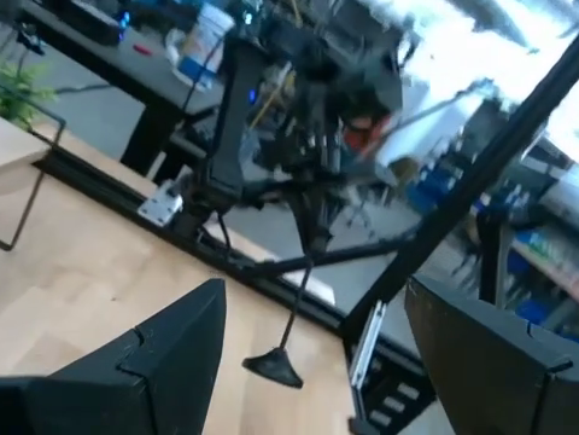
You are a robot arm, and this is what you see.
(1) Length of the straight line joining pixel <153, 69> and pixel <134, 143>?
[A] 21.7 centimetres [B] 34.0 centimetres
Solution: A
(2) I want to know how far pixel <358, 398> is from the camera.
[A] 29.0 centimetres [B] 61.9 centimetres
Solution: B
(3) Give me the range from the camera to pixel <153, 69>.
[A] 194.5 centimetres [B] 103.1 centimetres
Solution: B
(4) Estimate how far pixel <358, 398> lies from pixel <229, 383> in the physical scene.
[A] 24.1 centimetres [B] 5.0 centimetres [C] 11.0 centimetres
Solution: A
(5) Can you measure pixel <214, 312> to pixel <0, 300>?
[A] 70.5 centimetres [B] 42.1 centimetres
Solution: B
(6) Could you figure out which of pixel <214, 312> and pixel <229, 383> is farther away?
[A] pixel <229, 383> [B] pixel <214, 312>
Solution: A
